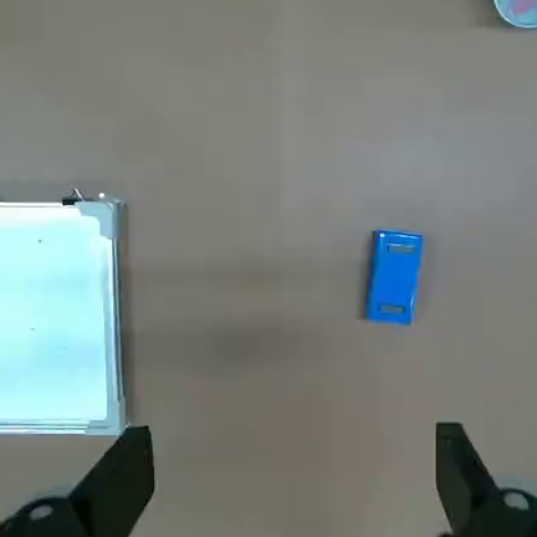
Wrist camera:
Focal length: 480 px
Relative to the jaws, the side-to-side position of the blue eraser @ 395,249 is nine centimetres right.
In the end effector frame, the vertical misalignment between the approach axis and the blue eraser @ 395,249 is two centimetres up.
Looking through the camera, the blue eraser @ 395,249 is about fifty-six centimetres away.
